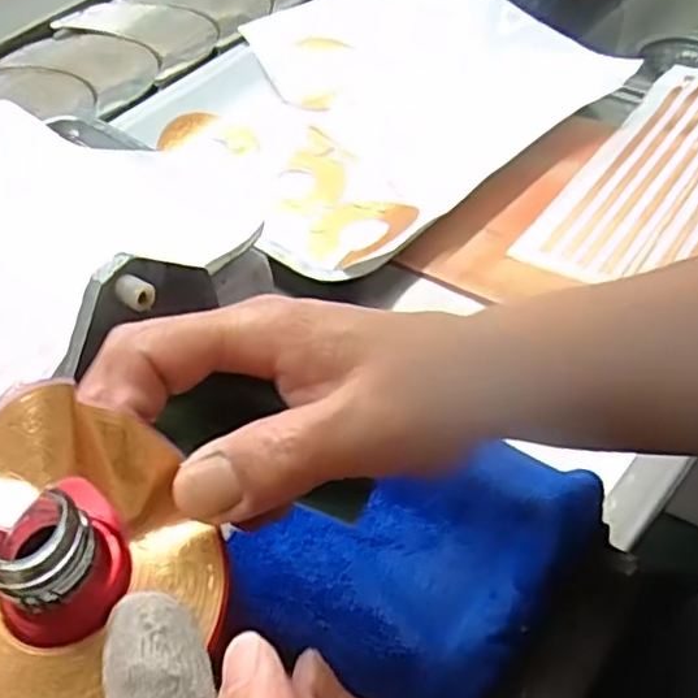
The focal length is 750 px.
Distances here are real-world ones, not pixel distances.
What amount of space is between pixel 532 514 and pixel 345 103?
0.448 meters

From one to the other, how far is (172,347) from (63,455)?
0.147ft

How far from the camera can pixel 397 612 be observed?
32.2cm

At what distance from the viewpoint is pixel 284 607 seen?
1.020 ft

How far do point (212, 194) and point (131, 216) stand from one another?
2.74 inches

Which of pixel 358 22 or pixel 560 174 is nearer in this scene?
pixel 560 174

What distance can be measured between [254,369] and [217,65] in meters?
0.520

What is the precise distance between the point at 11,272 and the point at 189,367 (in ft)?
1.064

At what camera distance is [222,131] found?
2.062 ft

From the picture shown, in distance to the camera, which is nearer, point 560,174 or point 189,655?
point 189,655

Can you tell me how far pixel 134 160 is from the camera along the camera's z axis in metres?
0.522

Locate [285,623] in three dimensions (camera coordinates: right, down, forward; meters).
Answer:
(-0.027, 0.111, 0.308)

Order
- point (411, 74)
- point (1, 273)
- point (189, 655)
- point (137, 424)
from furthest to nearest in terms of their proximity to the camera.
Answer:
1. point (411, 74)
2. point (1, 273)
3. point (137, 424)
4. point (189, 655)

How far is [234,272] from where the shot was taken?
45.9 centimetres

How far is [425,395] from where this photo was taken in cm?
23.0

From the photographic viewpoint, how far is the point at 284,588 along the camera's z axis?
0.316 metres

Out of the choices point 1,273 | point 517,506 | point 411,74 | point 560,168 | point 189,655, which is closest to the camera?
point 189,655

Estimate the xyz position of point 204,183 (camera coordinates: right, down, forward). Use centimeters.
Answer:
(-11.0, -12.5, 55.1)

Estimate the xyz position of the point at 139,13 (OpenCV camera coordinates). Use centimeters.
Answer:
(-22.0, -35.2, 74.8)

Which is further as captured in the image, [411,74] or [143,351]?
[411,74]

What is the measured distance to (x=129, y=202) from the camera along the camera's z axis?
1.655 ft

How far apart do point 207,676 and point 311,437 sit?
61 mm

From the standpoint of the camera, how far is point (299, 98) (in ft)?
2.189
